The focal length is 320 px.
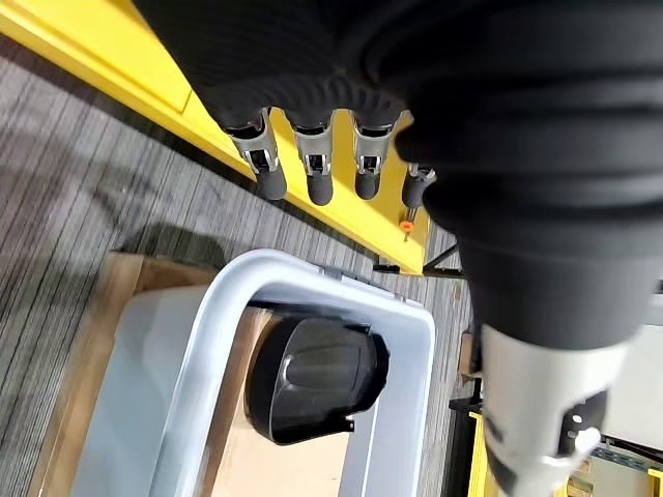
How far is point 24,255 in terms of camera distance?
44.9cm

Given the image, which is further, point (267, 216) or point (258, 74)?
point (267, 216)

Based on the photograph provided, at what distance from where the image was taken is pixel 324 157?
15.9 centimetres

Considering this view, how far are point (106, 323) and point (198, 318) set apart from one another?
0.31 metres

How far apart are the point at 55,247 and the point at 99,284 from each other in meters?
0.08

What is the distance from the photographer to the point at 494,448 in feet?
0.26

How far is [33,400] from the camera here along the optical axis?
46.8cm

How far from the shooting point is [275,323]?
1.086ft

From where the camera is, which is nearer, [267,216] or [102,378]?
[102,378]

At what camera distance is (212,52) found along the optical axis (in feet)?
0.23

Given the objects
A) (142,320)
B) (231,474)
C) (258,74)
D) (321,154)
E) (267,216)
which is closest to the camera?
(258,74)

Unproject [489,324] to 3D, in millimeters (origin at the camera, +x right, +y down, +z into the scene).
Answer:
(31, 12, 67)

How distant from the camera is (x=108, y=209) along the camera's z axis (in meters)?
0.51

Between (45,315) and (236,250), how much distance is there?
310 mm

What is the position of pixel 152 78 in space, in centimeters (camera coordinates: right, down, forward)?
(-22.3, -22.7, 39.1)

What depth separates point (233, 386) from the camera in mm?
315

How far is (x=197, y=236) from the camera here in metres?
0.61

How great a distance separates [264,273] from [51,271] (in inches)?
16.79

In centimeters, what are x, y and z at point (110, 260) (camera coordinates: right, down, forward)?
(-34.6, -1.0, 49.3)

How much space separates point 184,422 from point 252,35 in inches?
8.65

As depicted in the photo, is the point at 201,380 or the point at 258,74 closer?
the point at 258,74

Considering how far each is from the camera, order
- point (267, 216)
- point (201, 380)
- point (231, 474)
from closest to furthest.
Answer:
point (201, 380) < point (231, 474) < point (267, 216)

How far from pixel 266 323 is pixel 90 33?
0.37 meters
